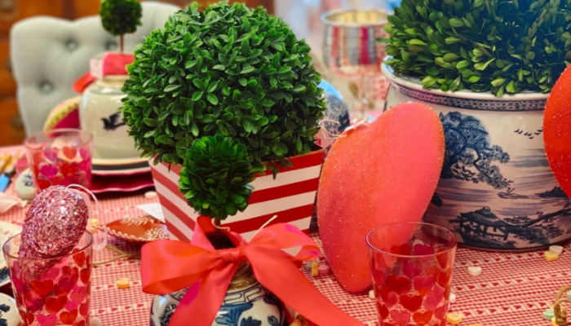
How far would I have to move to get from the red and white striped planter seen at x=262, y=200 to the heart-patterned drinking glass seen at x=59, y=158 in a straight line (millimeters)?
366mm
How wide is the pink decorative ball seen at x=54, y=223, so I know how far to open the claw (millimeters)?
58mm
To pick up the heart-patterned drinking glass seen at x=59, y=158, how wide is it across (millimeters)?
84mm
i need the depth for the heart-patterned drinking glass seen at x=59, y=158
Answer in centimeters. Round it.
140cm
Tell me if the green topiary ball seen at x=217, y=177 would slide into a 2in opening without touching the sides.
no
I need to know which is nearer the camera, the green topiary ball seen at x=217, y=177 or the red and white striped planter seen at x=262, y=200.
the green topiary ball
